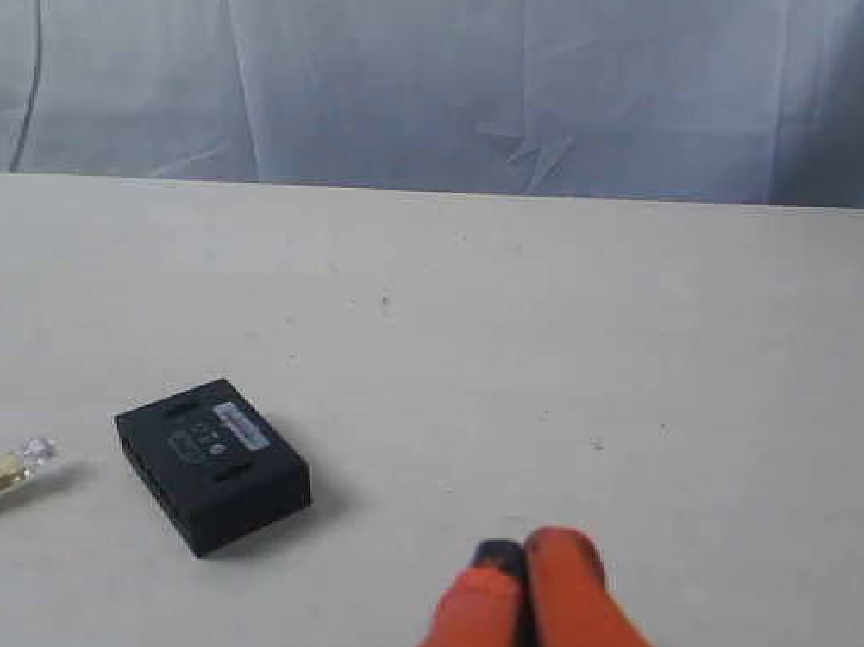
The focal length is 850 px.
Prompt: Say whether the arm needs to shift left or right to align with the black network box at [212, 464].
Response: From what I can see, left.

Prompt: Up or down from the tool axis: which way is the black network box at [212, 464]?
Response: Move down.

